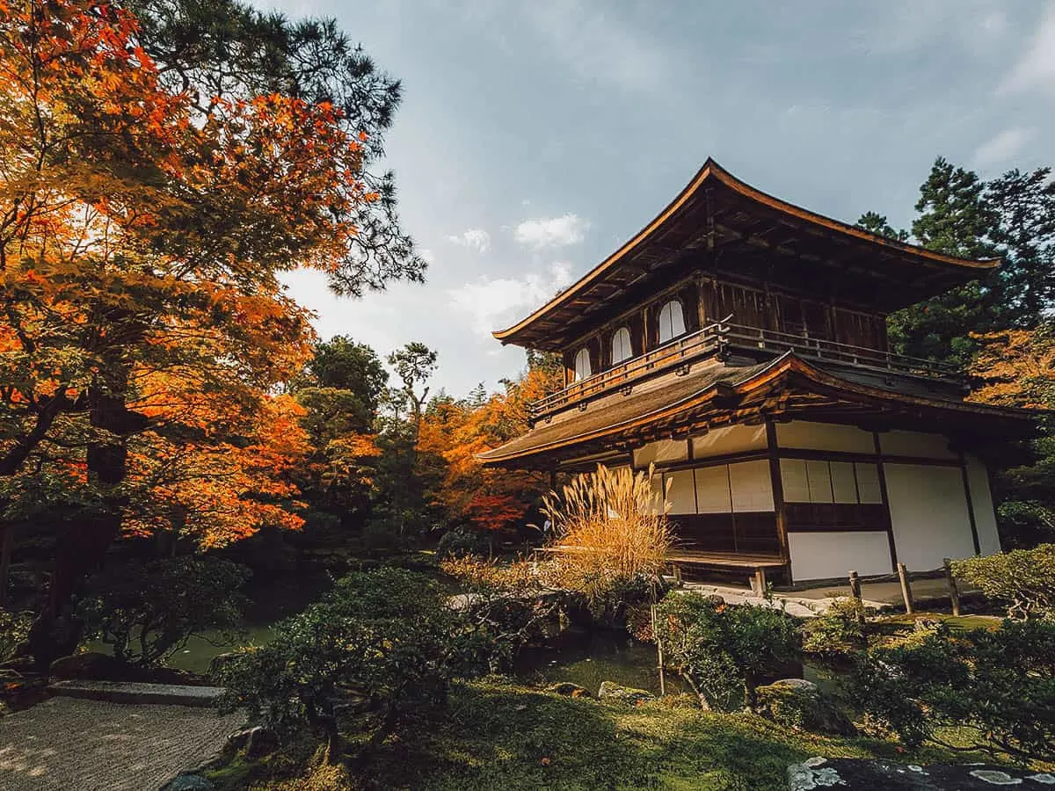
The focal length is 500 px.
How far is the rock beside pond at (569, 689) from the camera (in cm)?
376.0
